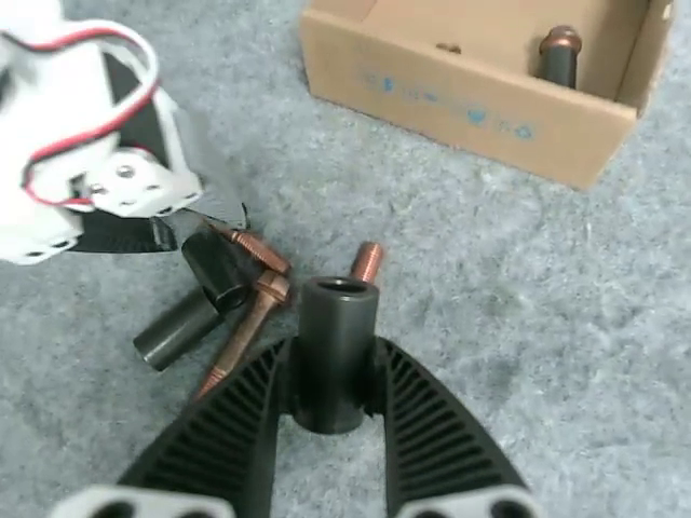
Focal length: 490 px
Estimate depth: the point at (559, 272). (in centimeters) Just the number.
21.3

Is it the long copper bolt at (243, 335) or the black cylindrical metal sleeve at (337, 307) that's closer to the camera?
black cylindrical metal sleeve

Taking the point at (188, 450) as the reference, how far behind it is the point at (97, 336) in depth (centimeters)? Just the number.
12.9

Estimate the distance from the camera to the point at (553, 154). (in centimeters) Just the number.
21.9

